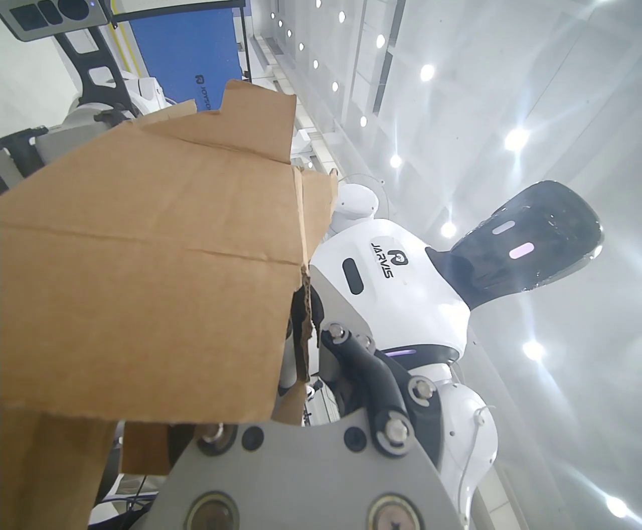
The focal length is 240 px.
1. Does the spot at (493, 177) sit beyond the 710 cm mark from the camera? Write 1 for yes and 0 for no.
0
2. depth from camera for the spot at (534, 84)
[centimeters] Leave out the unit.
268.5
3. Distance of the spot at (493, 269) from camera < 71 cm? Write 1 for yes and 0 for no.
1
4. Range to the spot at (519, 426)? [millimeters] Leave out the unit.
3343
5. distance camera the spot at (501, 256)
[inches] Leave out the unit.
16.4
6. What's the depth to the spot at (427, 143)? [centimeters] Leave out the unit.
415.9
